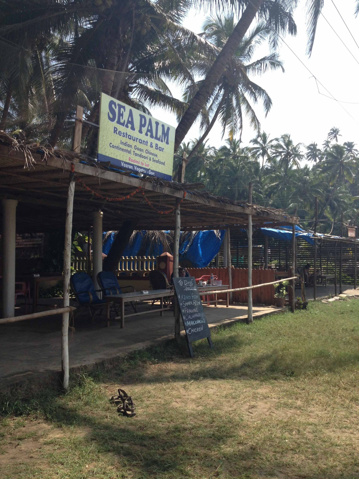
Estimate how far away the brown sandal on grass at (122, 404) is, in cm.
444.9
